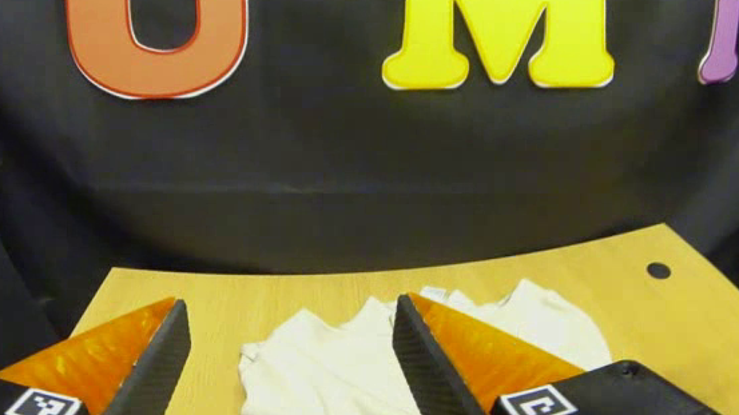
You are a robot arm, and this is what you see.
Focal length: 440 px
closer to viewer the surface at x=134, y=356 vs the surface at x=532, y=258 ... the surface at x=134, y=356
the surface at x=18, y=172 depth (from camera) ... 590mm
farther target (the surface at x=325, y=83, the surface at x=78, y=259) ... the surface at x=78, y=259
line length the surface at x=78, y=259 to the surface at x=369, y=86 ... 646mm
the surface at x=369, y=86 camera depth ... 589mm
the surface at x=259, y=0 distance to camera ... 514mm
